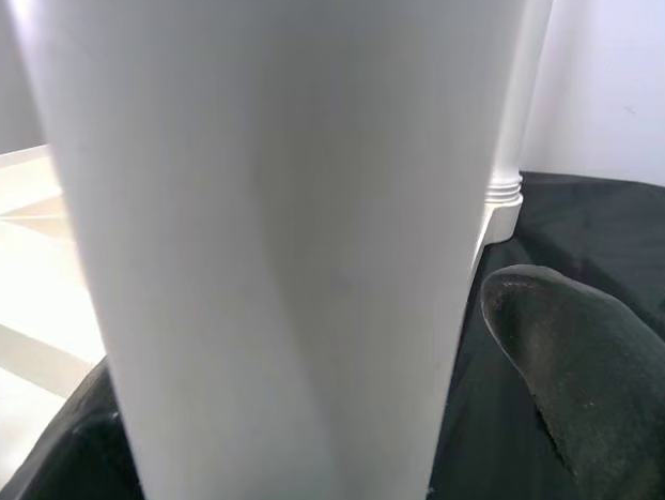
i need the depth for point x=112, y=44
A rough figure will do.
about 6cm
what depth is point x=559, y=380 at
A rough figure will do.
about 7cm
What's the depth of point x=383, y=169 in this frame? A rough figure will do.
about 6cm
What's the camera's distance to point x=97, y=100? A rough figure will do.
about 7cm
